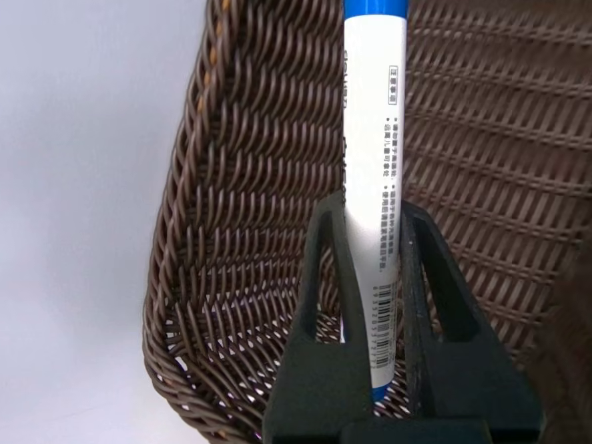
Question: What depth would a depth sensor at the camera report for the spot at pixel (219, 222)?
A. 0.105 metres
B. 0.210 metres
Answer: B. 0.210 metres

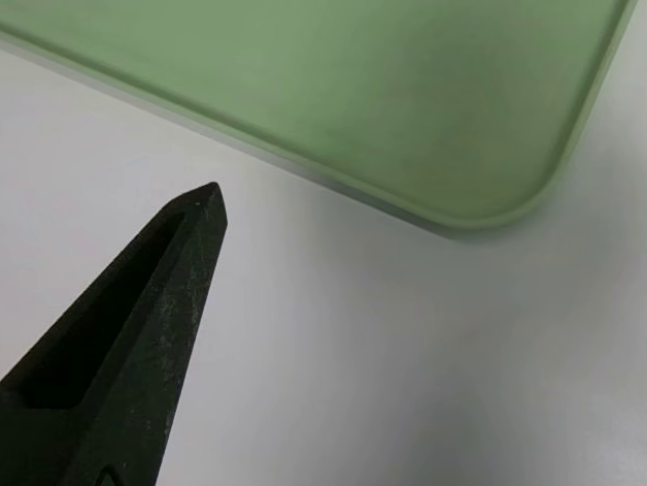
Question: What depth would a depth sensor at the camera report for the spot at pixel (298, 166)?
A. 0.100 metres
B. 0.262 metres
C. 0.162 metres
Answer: B. 0.262 metres

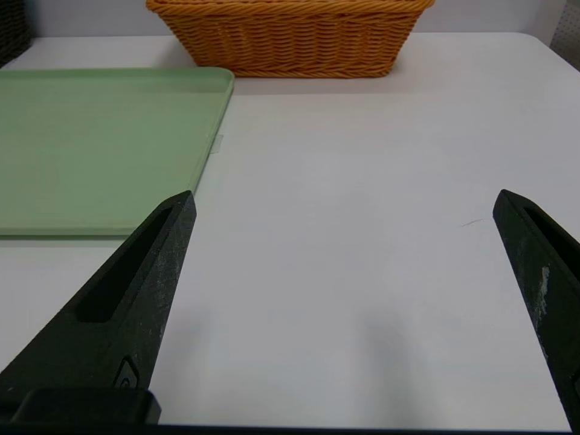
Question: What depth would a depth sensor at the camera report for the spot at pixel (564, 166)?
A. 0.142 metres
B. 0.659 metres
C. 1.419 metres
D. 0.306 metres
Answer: D. 0.306 metres

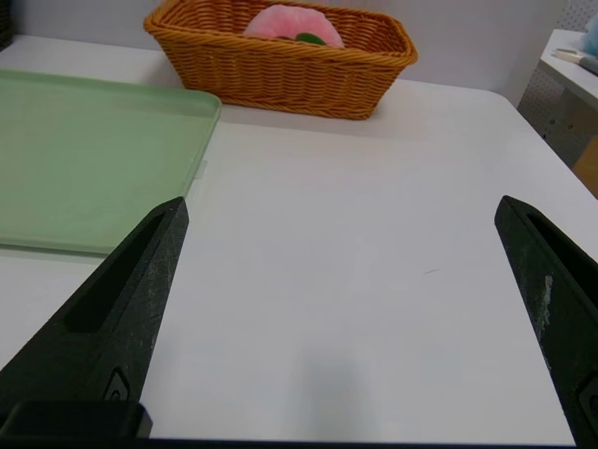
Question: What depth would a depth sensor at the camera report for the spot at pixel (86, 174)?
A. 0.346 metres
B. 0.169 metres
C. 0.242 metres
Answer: A. 0.346 metres

